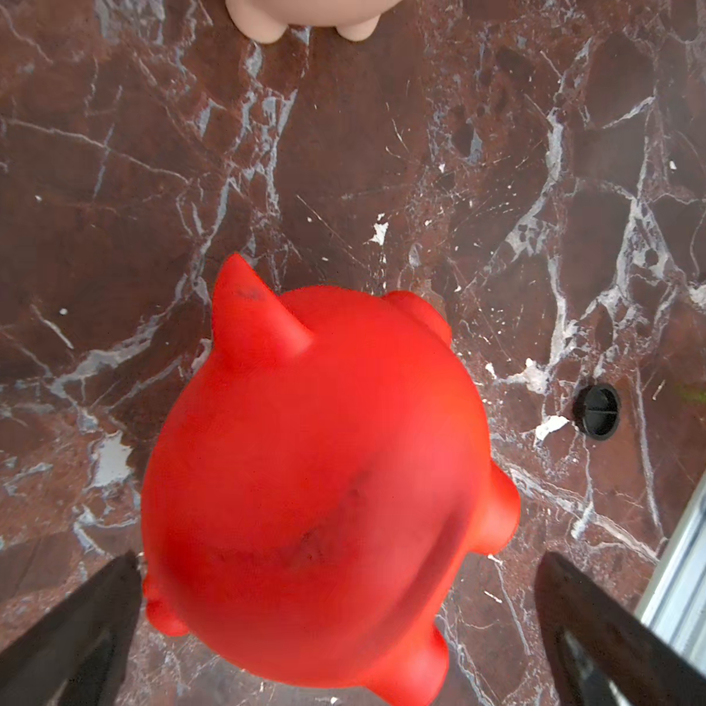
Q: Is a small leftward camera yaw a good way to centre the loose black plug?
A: No.
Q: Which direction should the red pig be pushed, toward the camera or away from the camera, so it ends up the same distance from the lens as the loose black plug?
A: Away from the camera.
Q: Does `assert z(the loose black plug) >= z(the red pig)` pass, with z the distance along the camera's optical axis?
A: Yes.
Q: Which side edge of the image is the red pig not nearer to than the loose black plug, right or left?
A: Right.
